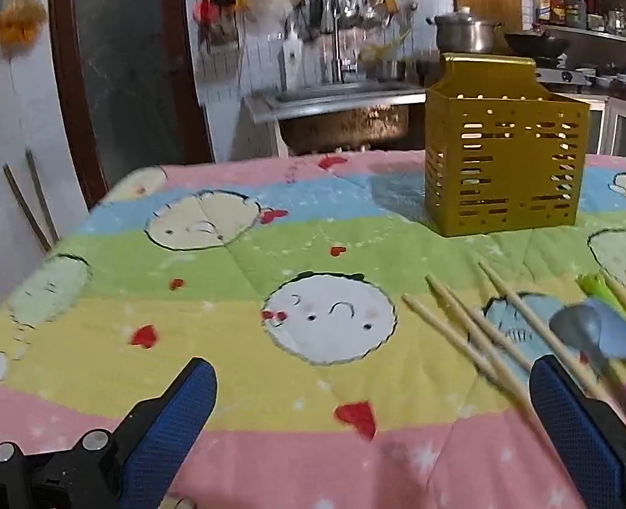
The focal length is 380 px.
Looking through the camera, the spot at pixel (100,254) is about 373 mm away.
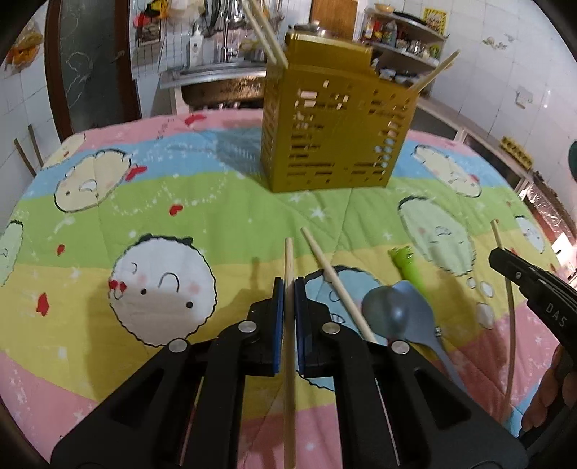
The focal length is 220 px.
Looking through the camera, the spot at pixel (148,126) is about 315 mm away.
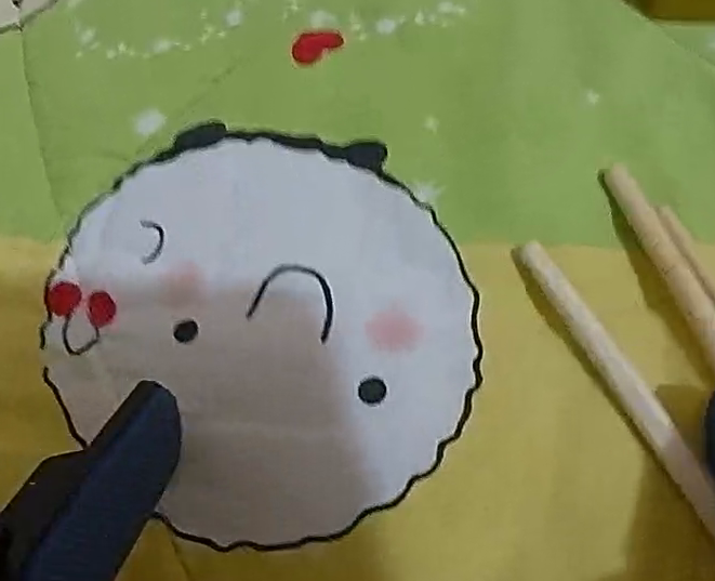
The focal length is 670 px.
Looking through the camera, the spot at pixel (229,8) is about 187 mm away.
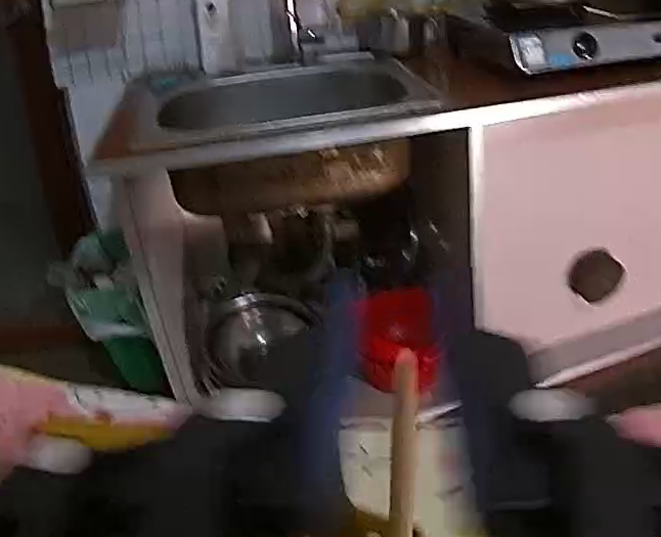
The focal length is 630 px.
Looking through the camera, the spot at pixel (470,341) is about 102 mm away.
